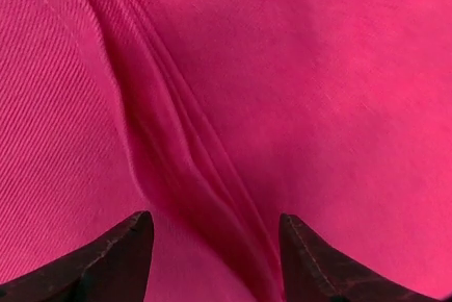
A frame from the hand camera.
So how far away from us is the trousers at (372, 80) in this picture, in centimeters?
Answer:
The depth is 14.0 cm.
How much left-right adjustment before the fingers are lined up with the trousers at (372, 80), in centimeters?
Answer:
Maybe 5.4 cm to the right.
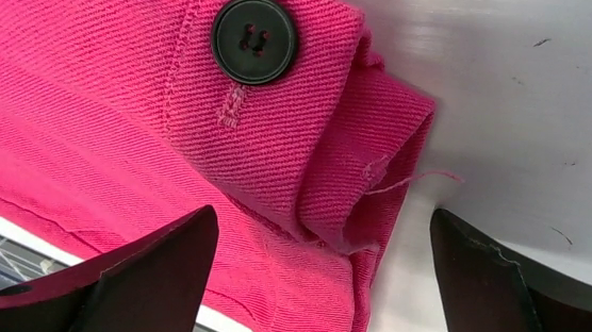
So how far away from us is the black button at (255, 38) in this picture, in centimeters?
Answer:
The depth is 9.5 cm.
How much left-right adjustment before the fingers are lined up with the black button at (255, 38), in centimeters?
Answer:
Maybe 1.3 cm to the left.
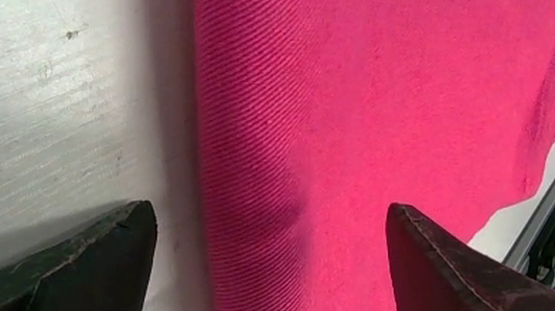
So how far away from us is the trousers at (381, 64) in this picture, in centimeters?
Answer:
The depth is 20.1 cm.
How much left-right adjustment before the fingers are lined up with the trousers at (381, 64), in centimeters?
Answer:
Maybe 3.9 cm to the right.
